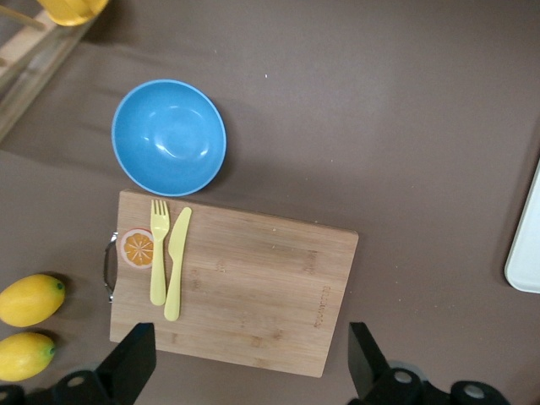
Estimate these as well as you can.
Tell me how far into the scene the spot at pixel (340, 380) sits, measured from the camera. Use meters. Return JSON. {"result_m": 0.509}
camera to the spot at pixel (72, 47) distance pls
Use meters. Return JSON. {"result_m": 0.406}
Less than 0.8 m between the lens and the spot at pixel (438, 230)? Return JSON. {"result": true}
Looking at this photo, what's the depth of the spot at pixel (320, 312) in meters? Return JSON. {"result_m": 0.471}
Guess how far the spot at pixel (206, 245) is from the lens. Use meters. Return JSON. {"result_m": 0.452}
